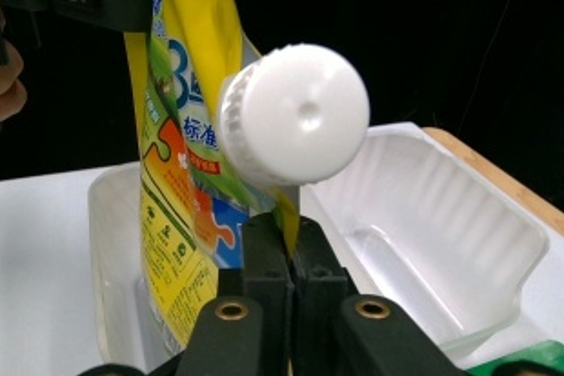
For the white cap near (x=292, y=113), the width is 1.2 inches.
